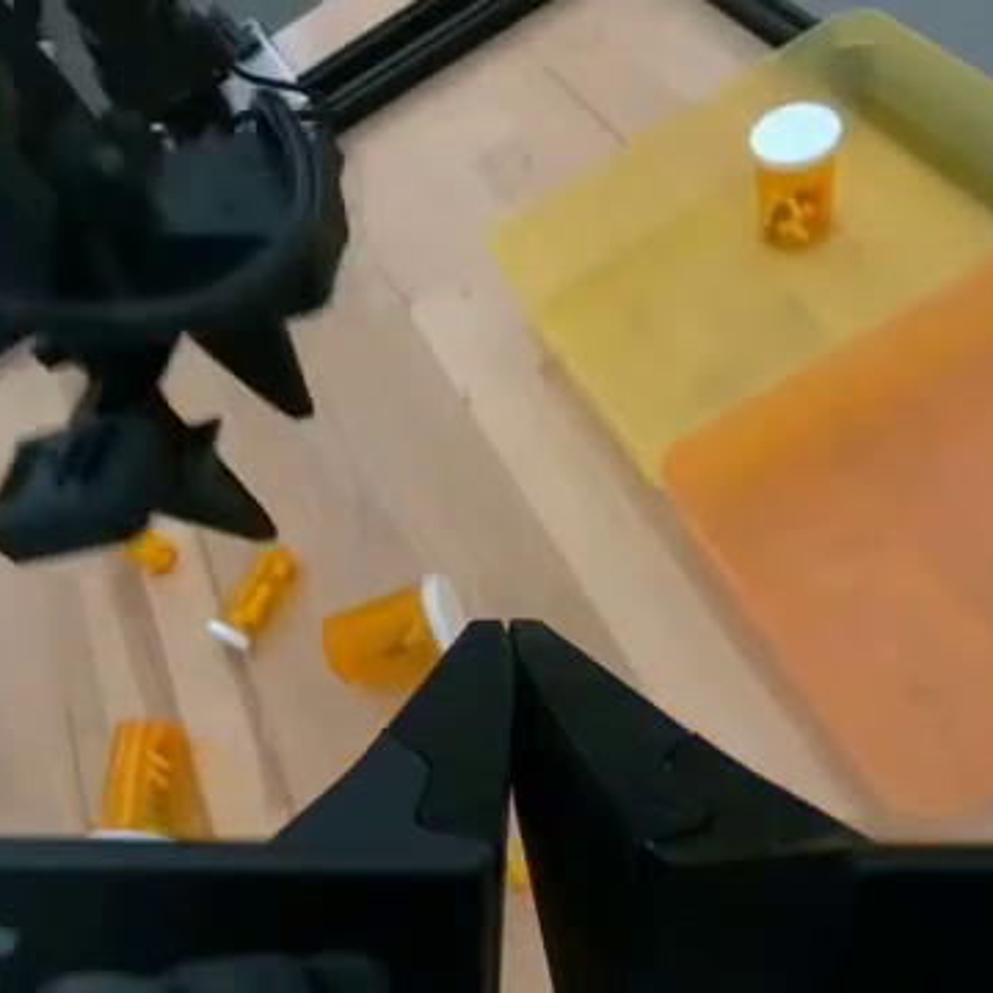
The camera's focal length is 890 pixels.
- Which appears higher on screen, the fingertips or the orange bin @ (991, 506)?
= the orange bin @ (991, 506)
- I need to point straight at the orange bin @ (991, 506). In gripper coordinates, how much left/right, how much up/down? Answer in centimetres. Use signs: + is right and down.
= (+25.6, +9.0)
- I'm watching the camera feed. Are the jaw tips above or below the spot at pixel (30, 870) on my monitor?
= above
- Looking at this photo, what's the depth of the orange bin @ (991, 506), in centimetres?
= 40.8
